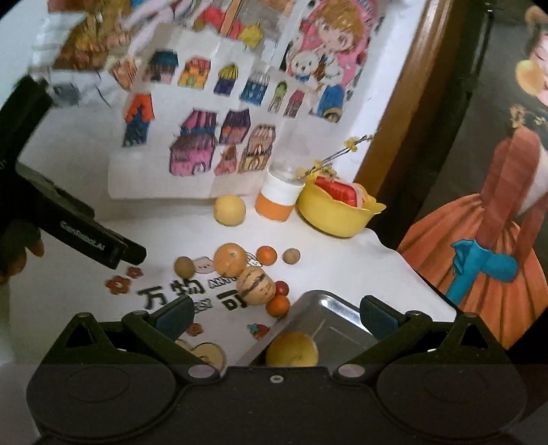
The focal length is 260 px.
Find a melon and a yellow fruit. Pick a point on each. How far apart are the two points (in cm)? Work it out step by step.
Melon: at (256, 286), depth ≈ 30.3 cm
Yellow fruit: at (291, 349), depth ≈ 22.5 cm
Difference across the image ≈ 6.1 cm
Depth difference = 30.3 - 22.5 = 7.8 cm
Total distance = √(difference across the image² + depth difference²) = √(6.1² + 7.8²) = 9.9 cm
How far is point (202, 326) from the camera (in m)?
0.270
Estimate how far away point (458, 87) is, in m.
0.582
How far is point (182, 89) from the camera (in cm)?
30.4
